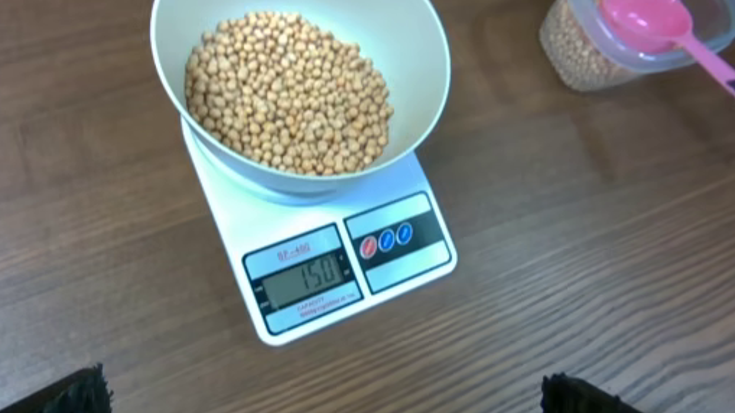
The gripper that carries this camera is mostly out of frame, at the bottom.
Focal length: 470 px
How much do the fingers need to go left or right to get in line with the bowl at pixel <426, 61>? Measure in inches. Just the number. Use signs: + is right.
2.2
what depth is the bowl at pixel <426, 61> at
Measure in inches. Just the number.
11.6
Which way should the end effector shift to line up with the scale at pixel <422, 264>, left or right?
right
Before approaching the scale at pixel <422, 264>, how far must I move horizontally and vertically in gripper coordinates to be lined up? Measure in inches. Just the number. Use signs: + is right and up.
[2.3, -3.7]
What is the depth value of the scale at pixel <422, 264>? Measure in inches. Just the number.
13.1
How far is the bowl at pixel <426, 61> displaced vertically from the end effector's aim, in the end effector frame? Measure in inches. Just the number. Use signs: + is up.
1.5
